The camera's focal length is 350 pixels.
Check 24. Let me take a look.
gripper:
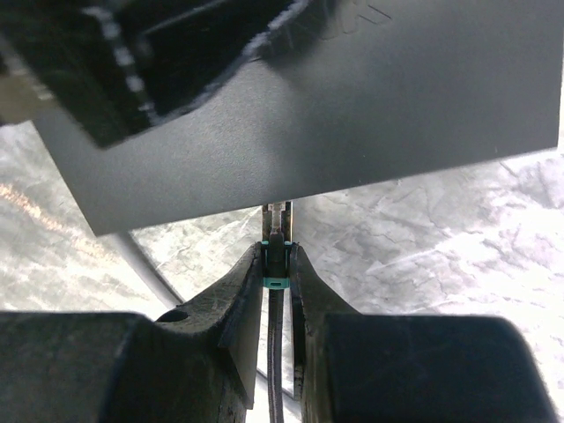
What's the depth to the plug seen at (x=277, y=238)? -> It's about 0.136 meters away.
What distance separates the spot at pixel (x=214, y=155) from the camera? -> The camera is 0.114 meters from the spot at pixel (x=214, y=155).
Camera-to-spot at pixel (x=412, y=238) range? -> The depth is 0.144 meters.
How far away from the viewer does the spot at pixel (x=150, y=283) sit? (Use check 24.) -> The camera is 0.174 meters from the spot at pixel (x=150, y=283).
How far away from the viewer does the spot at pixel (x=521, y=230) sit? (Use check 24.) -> 0.137 meters or so.
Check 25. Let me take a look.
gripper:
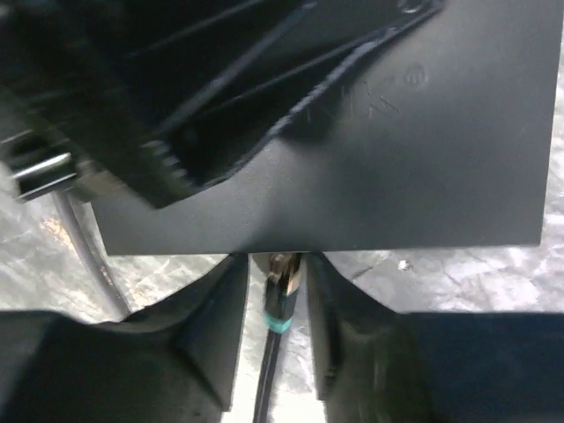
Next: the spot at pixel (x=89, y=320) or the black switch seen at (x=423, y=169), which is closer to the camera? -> The nearer one is the black switch seen at (x=423, y=169).
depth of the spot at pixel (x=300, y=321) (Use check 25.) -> Looks like 0.164 meters.
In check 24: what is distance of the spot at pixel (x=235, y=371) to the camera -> It's roughly 0.074 meters from the lens.
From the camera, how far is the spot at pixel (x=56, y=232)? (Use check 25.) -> Roughly 0.180 meters from the viewpoint.
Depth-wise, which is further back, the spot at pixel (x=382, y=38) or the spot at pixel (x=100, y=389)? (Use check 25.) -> The spot at pixel (x=382, y=38) sits farther back.
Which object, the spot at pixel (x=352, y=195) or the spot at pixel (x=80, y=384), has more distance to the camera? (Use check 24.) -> The spot at pixel (x=352, y=195), I'd say.
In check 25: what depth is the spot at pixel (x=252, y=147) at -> Around 0.074 meters.
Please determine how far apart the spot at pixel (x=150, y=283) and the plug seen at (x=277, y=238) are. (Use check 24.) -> 0.080 meters
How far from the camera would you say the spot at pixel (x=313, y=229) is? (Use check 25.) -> The camera is 0.124 meters from the spot at pixel (x=313, y=229).
